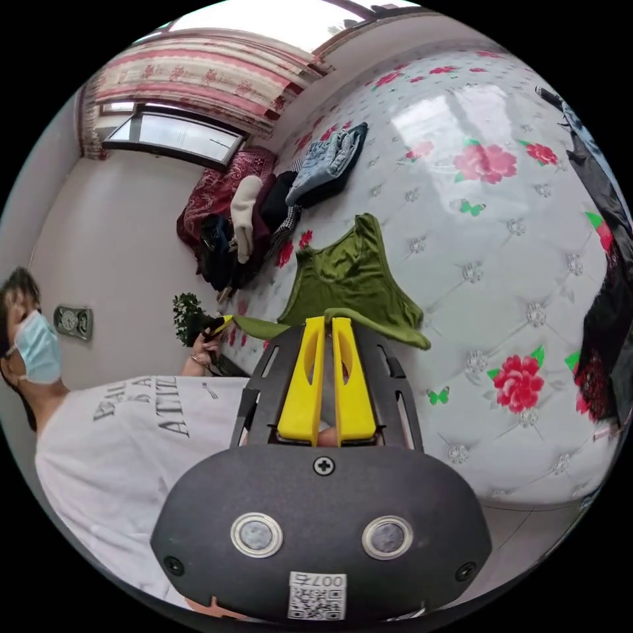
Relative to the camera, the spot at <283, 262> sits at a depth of 0.723 metres.
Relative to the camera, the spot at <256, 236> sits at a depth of 0.684 metres.
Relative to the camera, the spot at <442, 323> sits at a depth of 0.250 metres.
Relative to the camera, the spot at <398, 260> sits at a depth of 0.327 metres.
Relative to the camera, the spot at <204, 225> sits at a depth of 0.714 metres.
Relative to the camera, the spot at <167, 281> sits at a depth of 1.313 metres.
